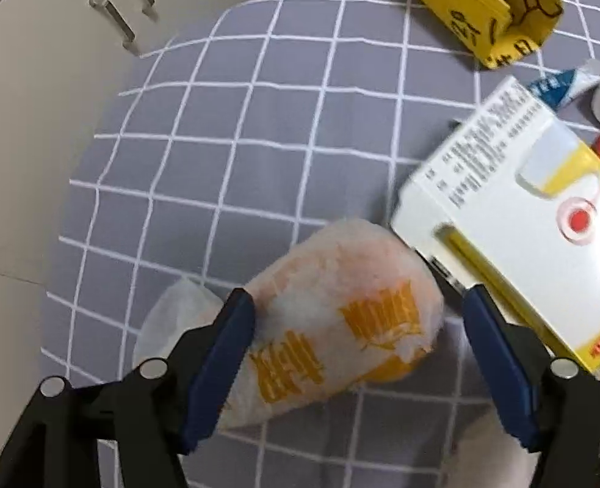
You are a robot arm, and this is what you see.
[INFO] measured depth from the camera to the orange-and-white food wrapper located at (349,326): 11 cm
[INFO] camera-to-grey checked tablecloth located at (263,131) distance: 17 cm
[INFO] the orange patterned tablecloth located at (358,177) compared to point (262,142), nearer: Not in this picture
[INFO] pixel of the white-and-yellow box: (530,236)
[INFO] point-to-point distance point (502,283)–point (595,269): 3 cm
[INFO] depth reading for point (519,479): 9 cm
